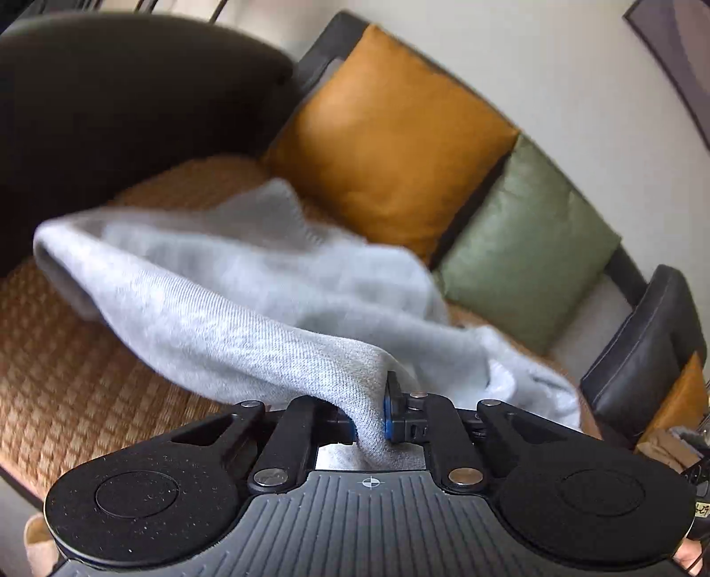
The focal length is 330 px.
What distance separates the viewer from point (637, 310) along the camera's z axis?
0.83 metres

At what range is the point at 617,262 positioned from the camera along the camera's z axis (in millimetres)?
820

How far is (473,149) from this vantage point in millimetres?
596

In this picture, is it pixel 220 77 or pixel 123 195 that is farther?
pixel 220 77

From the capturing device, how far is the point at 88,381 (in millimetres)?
181

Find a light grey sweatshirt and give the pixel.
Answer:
(266, 284)

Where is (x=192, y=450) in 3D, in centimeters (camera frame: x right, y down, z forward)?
(-4.0, 3.5, 6.3)

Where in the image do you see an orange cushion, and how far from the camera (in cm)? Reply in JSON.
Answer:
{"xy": [391, 133], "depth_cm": 58.0}

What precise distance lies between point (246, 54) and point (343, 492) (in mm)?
724

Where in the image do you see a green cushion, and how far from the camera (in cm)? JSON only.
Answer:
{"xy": [528, 240], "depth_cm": 66.2}

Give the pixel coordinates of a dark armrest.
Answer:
[111, 102]

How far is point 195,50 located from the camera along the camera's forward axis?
1.156 ft

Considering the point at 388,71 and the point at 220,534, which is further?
the point at 388,71

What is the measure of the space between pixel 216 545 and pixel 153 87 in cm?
50.2

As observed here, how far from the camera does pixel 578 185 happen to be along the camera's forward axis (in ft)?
2.54

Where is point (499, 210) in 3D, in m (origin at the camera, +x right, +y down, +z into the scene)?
(0.292, -0.196, 0.669)

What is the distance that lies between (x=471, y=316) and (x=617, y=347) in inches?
24.02

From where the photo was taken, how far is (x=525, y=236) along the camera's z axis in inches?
26.00

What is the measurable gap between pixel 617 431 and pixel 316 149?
47.05 inches

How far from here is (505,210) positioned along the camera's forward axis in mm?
662

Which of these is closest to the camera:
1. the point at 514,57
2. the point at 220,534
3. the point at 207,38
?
the point at 220,534

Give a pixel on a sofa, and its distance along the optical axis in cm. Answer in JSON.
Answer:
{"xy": [89, 377], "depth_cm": 18.3}
